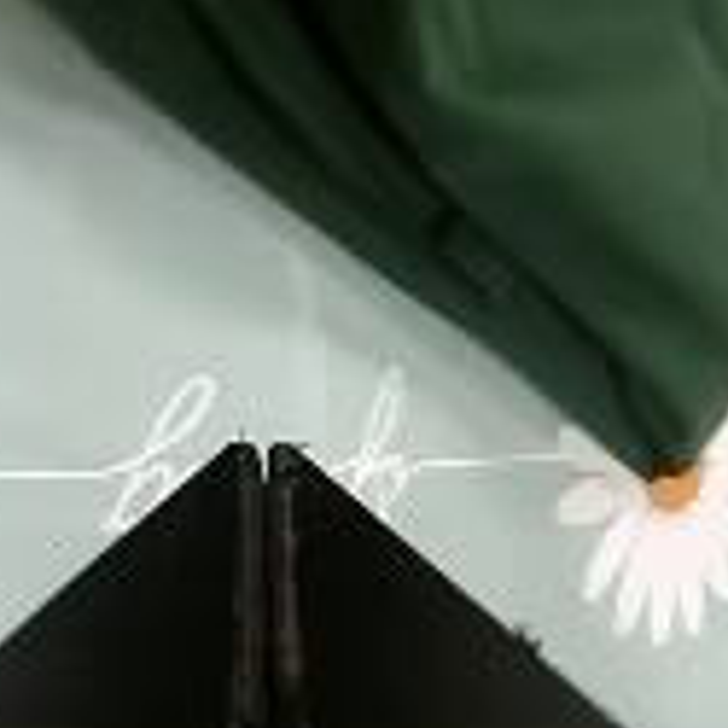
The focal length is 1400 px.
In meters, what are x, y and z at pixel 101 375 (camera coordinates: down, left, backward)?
(0.003, 0.059, -0.316)

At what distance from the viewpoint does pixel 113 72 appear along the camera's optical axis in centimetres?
31.5

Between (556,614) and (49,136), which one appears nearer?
(49,136)

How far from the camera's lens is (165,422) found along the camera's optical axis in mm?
328

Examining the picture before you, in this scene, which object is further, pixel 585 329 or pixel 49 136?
pixel 585 329

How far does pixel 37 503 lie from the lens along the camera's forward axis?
0.305m

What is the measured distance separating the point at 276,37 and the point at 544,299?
121 millimetres

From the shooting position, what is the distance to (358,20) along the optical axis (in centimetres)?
33.4

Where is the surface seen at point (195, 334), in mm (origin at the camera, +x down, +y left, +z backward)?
(-7, 40, -333)

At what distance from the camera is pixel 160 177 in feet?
1.066

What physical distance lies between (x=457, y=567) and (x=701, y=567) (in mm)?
121

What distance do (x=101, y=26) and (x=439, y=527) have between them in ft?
0.547

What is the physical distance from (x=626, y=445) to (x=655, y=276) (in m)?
0.067

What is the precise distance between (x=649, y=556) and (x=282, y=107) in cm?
20.5

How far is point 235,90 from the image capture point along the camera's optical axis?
339mm

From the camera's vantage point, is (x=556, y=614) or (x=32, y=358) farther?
(x=556, y=614)

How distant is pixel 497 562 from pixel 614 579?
0.184ft

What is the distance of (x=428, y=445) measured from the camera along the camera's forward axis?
389 millimetres

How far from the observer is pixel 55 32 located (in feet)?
0.998

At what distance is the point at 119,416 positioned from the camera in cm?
31.9

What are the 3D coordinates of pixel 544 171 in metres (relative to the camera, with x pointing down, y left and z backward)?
(-0.050, -0.047, -0.367)
